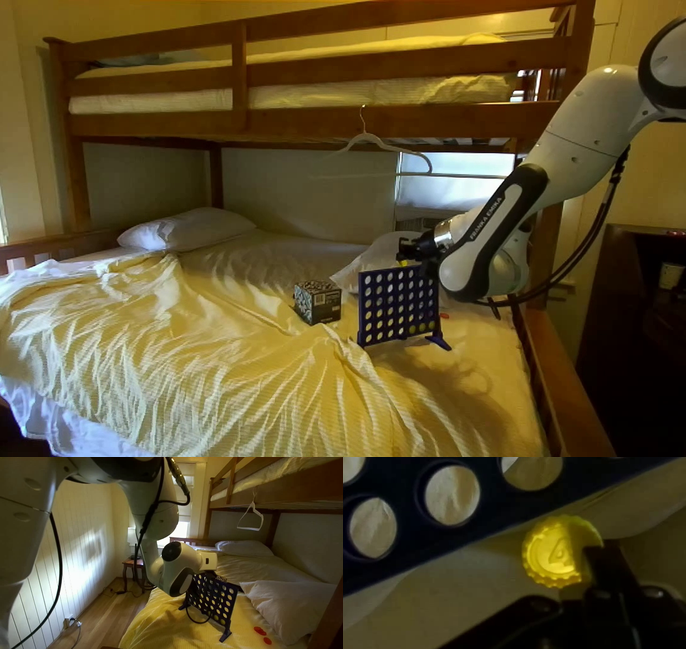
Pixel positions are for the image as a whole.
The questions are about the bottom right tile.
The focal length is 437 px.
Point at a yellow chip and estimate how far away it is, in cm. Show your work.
Pixel: (555, 552)
Endpoints: (545, 586), (578, 516)
Apparent span = sqrt((578 - 545)^2 + (586 - 516)^2) = 77 px
Actual span: about 3.1 cm
Distance from the camera = focal length * actual span / apparent span = 437 * 3.1 / 77 = 17.6 cm
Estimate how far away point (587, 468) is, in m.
0.171
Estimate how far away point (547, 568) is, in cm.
17.4
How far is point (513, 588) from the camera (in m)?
1.601
